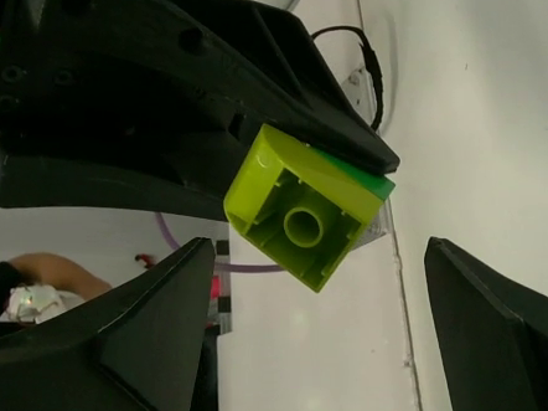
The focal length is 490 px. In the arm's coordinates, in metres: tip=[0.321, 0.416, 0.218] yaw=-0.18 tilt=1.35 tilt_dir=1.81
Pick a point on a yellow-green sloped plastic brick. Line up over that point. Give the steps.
Yellow-green sloped plastic brick: pixel (296, 201)
Spot straight below the gripper: (339, 248)
Offset right in the picture: about -0.007 m
Offset up in the picture: about 0.014 m
Picture right, in the arm's axes = (cos(yaw), sin(yaw)) = (cos(-0.18), sin(-0.18)) = (0.984, -0.179)
Picture up, in the arm's axes = (-sin(yaw), cos(yaw)) = (0.179, 0.984)
Move = offset right * picture right + offset up * picture up = -0.007 * (0.984, -0.179) + 0.014 * (0.179, 0.984) = (-0.004, 0.015) m
Goal = tip + move = (0.321, 0.416) + (-0.004, 0.015) = (0.317, 0.431) m
Distance to move = sqrt((-0.004)^2 + 0.015^2) = 0.016 m
Already lined up (within 0.02 m)? 0.016 < 0.02, so yes
